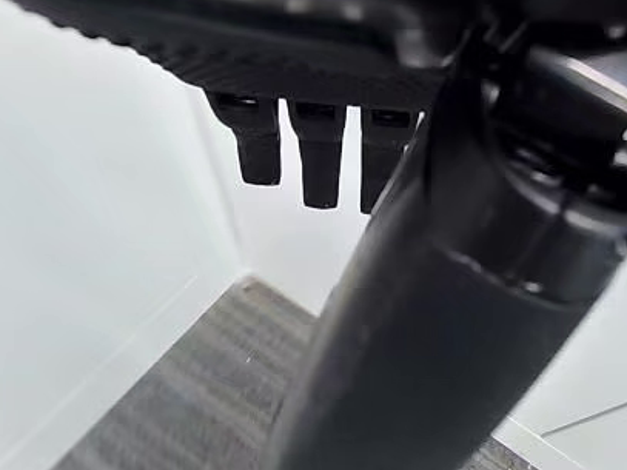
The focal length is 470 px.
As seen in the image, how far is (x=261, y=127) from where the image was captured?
126 mm

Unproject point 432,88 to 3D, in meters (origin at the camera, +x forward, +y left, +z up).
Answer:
(0.065, -0.017, 0.021)

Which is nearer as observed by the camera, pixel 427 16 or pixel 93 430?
pixel 427 16

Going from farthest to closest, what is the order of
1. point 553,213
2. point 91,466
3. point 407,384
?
point 91,466
point 407,384
point 553,213

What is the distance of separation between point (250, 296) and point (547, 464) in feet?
1.514

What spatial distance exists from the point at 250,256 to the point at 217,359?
0.495ft

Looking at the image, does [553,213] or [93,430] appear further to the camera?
[93,430]

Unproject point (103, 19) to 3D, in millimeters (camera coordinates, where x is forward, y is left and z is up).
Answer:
(63, 25, 26)

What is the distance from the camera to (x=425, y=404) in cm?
6.8

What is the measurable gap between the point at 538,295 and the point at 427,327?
0.015 m

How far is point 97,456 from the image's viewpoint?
616 millimetres

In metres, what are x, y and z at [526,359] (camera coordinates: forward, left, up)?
(0.058, -0.028, -0.016)

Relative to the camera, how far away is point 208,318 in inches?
27.01

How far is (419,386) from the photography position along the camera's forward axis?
66 millimetres

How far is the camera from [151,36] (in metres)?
0.066

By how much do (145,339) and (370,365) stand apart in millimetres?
604

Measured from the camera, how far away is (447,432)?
69 mm

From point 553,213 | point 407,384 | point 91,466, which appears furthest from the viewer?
point 91,466

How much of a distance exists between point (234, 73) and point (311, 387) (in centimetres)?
5.2

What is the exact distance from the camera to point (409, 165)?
0.060 meters

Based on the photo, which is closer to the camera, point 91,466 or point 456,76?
point 456,76

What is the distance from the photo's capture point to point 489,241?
0.051 metres
